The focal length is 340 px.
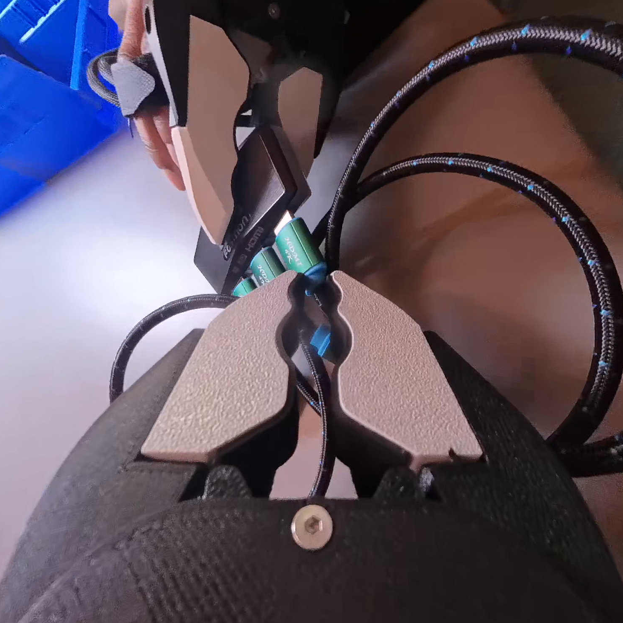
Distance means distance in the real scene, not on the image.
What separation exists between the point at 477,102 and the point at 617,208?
9.3 centimetres

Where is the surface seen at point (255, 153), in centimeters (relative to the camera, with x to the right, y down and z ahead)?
(-2.5, -7.3, 15.2)

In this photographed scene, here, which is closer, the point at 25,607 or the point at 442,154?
the point at 25,607

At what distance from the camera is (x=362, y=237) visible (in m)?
0.201

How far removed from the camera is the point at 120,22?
0.425 metres

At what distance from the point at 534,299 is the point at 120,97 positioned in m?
0.214

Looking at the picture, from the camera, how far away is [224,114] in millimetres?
145

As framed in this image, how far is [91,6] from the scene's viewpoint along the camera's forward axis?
1.174 ft

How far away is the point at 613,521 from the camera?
127 millimetres

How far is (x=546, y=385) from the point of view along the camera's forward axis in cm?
14.5

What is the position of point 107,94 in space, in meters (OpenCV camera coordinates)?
(-0.138, -0.149, 0.225)

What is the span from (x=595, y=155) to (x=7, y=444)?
18.67 inches

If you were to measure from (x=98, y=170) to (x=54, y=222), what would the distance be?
0.078m

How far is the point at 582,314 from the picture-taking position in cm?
14.4

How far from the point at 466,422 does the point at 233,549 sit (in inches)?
1.93

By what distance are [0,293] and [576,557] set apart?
527 millimetres

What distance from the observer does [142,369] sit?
25.8 centimetres

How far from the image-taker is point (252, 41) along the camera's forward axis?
157mm

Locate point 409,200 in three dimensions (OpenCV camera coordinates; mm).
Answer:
(57, -66, 192)
